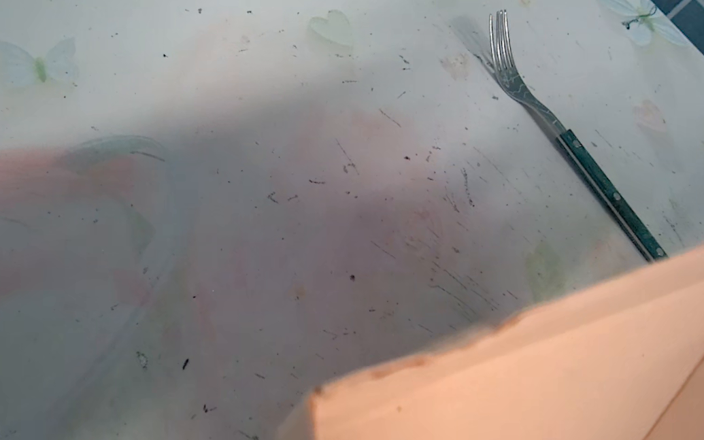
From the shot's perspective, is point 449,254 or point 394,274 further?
point 449,254

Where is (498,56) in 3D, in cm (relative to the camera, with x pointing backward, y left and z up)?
(-39.1, -11.7, 12.3)

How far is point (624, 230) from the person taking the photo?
36.4cm

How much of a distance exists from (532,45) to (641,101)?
4.52 inches

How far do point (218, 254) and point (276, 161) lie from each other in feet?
0.225

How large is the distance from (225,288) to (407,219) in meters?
0.123

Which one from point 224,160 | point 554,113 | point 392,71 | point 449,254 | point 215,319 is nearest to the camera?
point 215,319

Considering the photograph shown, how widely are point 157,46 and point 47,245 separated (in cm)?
13.8

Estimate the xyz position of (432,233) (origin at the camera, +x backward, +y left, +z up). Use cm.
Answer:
(-29.9, -5.0, -1.0)

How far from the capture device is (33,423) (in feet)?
0.590

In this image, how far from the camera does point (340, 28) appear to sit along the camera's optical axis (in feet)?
1.152

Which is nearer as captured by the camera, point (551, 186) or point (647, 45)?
point (551, 186)

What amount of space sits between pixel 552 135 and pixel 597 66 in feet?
0.383

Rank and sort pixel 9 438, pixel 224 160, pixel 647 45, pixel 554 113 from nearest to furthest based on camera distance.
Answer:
pixel 9 438 → pixel 224 160 → pixel 554 113 → pixel 647 45

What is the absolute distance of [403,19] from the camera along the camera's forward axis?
38.2cm

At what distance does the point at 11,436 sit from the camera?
0.175 m

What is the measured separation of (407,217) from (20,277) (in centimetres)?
21.5

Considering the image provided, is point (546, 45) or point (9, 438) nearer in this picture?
point (9, 438)

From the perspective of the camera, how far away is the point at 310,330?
24.2cm

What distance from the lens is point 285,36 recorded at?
327mm

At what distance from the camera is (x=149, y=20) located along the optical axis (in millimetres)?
291

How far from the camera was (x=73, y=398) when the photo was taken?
0.189m

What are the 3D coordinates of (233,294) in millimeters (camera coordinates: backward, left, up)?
(-235, 63, -37)
